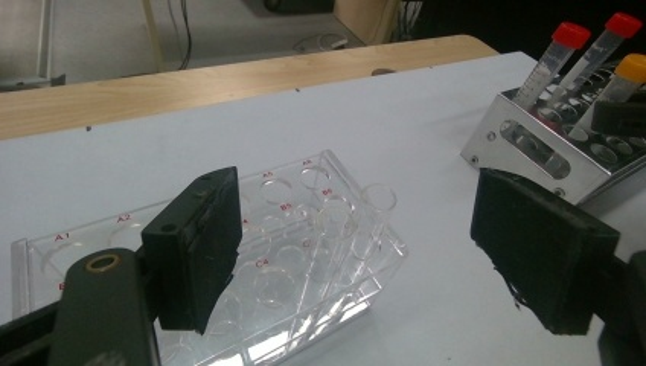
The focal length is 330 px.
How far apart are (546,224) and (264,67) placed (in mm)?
405

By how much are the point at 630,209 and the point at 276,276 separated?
14.16 inches

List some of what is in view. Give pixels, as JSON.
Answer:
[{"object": "clear uncapped tube", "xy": [377, 202]}, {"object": "clear plastic rack", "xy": [290, 252]}]

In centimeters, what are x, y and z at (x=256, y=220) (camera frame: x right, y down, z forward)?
(-3.2, 1.8, 16.3)

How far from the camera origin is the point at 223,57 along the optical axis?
5.559 ft

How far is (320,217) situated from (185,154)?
16.3cm

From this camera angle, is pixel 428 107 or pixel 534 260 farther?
pixel 428 107

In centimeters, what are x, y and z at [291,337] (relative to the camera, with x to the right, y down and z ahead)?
(-1.7, 8.7, 18.6)

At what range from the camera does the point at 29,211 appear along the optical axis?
0.22 m

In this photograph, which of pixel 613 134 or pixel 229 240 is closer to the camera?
pixel 229 240

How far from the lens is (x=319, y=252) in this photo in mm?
157

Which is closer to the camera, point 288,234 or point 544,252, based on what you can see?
point 544,252

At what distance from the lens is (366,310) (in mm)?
214

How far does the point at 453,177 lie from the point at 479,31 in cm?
112.9

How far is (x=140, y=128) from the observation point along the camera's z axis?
0.29 metres

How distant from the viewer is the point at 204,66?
1620 millimetres

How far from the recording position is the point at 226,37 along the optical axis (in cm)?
184.5

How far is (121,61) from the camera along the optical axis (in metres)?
1.55
